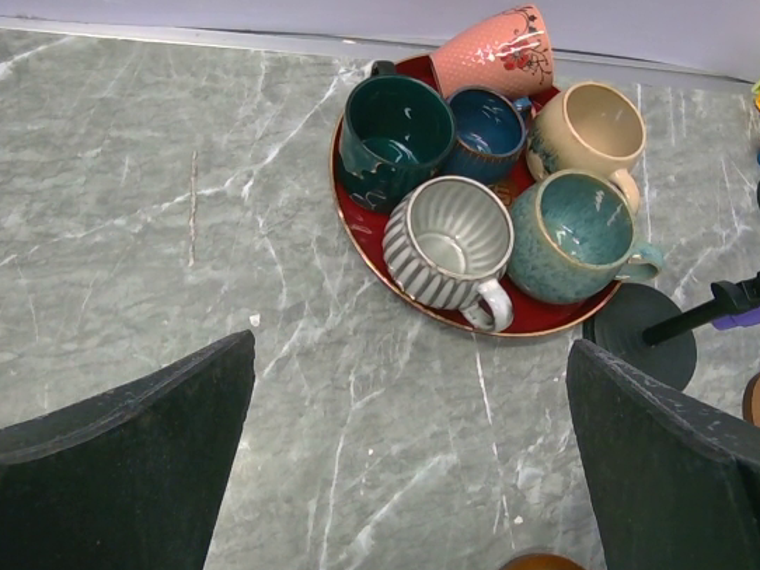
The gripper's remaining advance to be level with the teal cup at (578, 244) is twenty-six centimetres.
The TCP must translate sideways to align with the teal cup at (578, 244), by fourteen centimetres to the right.
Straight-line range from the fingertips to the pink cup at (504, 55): forty-two centimetres.
